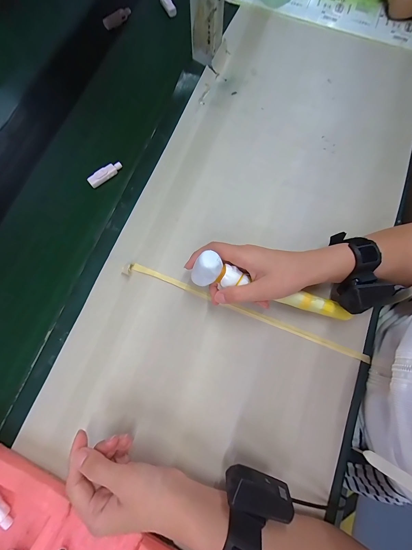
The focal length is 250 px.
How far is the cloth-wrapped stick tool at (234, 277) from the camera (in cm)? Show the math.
Edge pixels: (190, 276), (351, 315)
Real size parallel to the image plane ≈ 20.4 cm
Size in the image = √((351 - 190)² + (315 - 276)²) = 166 px
Distance from the camera = focal length × real size / size in the image = 250 × 20.4 / 166 = 30.7 cm
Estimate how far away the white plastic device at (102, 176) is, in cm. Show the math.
Edge pixels: (89, 184), (120, 163)
Real size parallel to the image plane ≈ 6.0 cm
Size in the image = √((120 - 89)² + (184 - 163)²) = 37 px
Distance from the camera = focal length × real size / size in the image = 250 × 6.0 / 37 = 40.5 cm
